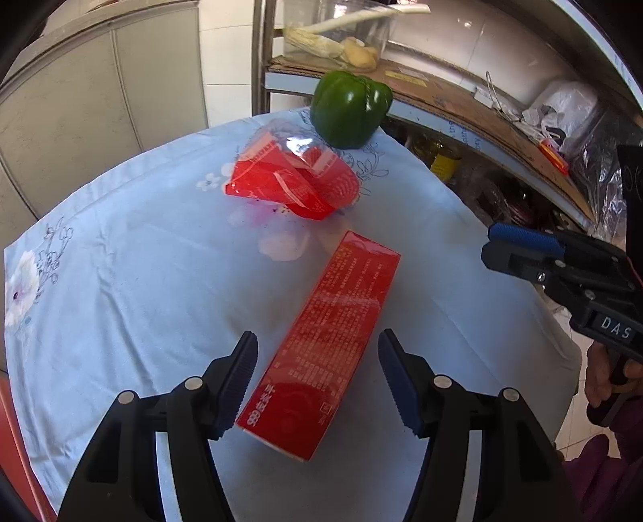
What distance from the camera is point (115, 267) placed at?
0.15 meters

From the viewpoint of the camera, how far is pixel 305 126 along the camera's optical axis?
26.1 centimetres

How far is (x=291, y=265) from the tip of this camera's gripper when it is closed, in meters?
0.06

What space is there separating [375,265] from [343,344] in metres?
0.06

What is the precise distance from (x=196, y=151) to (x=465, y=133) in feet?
1.38

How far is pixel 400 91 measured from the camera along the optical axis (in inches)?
12.49

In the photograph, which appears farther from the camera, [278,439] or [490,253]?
[490,253]

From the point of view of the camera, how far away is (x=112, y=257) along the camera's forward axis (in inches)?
5.99

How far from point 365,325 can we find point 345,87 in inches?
8.59

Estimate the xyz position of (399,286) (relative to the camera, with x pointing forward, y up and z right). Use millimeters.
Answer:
(176, -10, 59)

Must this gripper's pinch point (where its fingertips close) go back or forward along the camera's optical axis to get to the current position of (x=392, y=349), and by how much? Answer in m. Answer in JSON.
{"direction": "back", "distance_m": 0.031}

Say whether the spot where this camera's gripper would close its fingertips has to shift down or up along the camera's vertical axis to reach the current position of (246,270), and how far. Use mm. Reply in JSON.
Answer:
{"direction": "up", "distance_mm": 37}

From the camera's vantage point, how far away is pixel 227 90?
2.379ft

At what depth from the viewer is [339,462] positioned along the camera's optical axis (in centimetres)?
11.2

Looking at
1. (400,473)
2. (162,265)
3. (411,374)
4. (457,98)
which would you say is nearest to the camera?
(411,374)

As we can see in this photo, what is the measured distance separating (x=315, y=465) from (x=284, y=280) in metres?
0.12

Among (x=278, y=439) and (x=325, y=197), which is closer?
(x=278, y=439)

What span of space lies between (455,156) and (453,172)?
56mm

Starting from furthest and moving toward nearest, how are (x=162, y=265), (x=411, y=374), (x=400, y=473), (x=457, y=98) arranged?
(x=457, y=98), (x=162, y=265), (x=400, y=473), (x=411, y=374)

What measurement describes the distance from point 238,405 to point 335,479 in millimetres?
82

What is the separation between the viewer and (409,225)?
0.21 meters

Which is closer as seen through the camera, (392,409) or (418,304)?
(392,409)

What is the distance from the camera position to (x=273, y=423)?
0.10 metres

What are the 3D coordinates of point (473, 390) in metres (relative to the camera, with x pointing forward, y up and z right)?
(0.139, -0.085, 0.111)

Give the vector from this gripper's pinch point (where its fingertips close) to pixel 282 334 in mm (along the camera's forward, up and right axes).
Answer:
(18, -3, -23)

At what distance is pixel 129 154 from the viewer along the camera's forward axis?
1.748ft

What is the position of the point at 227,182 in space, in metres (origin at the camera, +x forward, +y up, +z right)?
(0.205, 0.082, -0.084)
